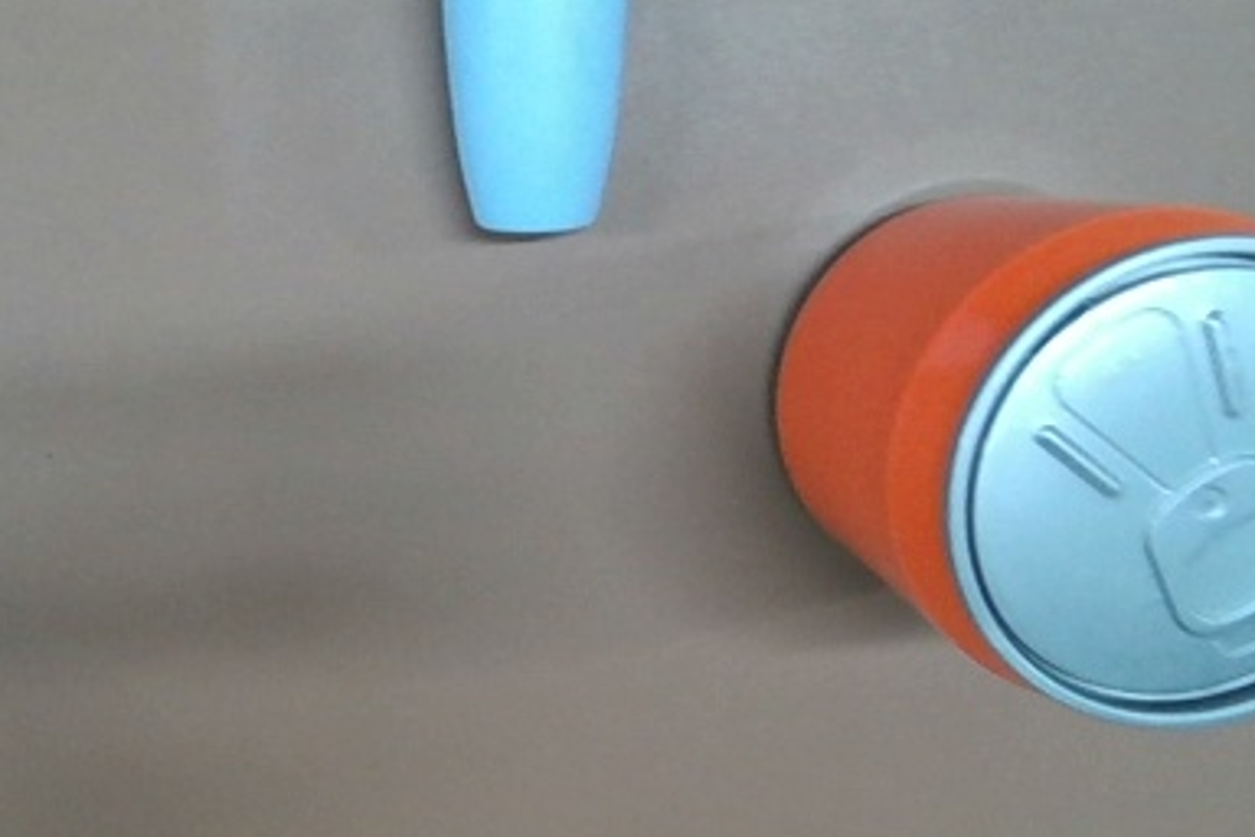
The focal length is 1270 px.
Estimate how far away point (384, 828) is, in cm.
66.7
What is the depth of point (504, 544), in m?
0.626
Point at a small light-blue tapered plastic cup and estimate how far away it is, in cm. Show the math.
Pixel: (534, 31)
Edge pixels: (452, 98), (619, 98)
Size in pixels = 619 − 452 = 167 px
Actual size ≈ 7.1 cm
Distance = focal length × actual size ÷ size in pixels = 1270 × 7.1 ÷ 167 = 54.0 cm
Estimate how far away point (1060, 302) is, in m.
0.393
